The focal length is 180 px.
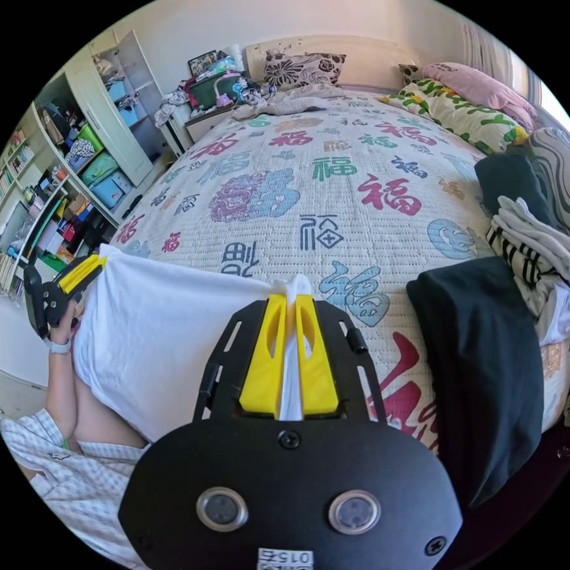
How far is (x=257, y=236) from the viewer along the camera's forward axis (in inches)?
10.58

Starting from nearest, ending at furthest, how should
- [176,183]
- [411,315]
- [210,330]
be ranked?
1. [411,315]
2. [210,330]
3. [176,183]

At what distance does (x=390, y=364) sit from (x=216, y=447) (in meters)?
0.181

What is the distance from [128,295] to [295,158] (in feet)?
1.429

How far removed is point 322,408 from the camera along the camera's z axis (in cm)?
5.4

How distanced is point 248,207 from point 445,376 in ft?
1.187

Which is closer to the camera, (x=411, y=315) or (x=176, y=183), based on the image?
(x=411, y=315)

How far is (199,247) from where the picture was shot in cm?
28.9

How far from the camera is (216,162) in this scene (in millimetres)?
443

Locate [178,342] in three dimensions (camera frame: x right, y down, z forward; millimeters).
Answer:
(-141, 73, 211)

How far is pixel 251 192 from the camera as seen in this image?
0.325 meters

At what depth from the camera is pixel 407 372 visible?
15.1cm

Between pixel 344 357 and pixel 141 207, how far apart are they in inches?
27.36

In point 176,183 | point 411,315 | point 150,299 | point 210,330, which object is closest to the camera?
point 411,315

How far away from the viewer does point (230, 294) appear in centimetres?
22.1

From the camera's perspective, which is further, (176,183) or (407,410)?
(176,183)

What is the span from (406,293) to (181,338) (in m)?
0.287

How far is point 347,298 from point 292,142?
0.458 meters

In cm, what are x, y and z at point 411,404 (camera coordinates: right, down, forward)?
(13.0, 12.0, 13.4)

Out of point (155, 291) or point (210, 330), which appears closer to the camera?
point (210, 330)

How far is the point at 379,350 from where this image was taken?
16.8cm

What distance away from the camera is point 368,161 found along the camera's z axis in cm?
31.3

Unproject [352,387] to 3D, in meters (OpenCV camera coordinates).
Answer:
(0.026, 0.038, 0.060)
